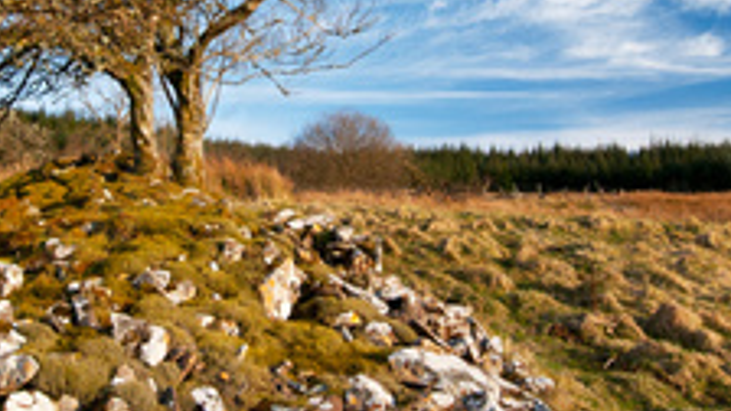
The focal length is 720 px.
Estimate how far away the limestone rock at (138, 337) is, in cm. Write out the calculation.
Opposite edges: (110, 331), (169, 350)
Real size: about 31.2 cm
Size in the image = sqrt((169 - 110)^2 + (350 - 331)^2) = 62 px
Depth = focal length * real size / size in the image = 720 * 31.2 / 62 = 362.3 cm
